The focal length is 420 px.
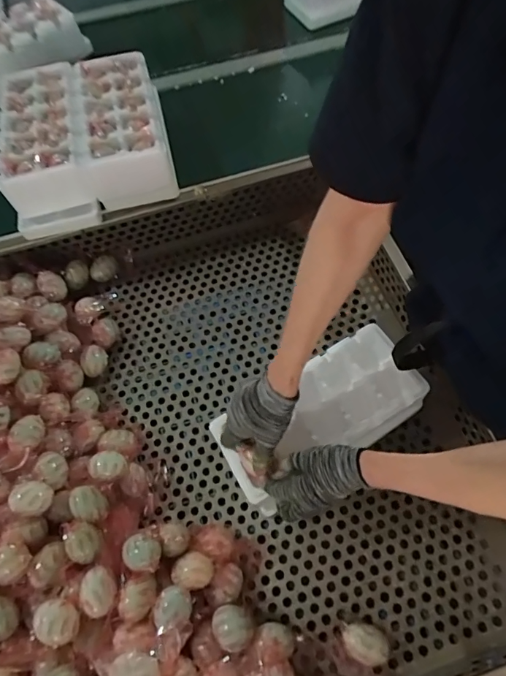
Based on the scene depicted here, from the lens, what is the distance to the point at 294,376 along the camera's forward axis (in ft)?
1.598

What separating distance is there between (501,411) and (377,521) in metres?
0.300

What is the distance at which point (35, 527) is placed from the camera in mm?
580

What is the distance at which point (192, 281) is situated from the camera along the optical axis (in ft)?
2.804

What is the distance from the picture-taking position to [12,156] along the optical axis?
2.227 feet

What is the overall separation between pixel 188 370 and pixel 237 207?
34.8 cm

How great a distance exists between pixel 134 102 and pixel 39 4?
29.7 cm

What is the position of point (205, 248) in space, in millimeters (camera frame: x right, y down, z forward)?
(-101, -191, 898)

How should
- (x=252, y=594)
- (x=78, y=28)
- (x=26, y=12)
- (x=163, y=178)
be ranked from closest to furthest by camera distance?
(x=252, y=594)
(x=163, y=178)
(x=26, y=12)
(x=78, y=28)

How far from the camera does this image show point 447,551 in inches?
24.33

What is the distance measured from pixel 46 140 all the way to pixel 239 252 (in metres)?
0.395

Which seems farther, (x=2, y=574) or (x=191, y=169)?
(x=191, y=169)

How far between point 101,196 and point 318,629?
0.744 meters

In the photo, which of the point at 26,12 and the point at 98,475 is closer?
the point at 98,475

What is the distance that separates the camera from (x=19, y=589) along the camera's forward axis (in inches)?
21.60

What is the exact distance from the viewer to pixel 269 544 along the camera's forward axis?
2.077ft

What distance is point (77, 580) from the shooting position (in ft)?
1.819

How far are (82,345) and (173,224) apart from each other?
0.970 feet

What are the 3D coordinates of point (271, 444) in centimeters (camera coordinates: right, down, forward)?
(2.3, 13.2, 52.3)

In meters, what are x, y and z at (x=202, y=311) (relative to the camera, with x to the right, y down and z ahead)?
(-0.099, -0.052, 0.823)

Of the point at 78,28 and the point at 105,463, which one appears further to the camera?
the point at 78,28

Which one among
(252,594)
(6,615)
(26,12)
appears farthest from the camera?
(26,12)

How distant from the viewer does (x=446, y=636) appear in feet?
1.883
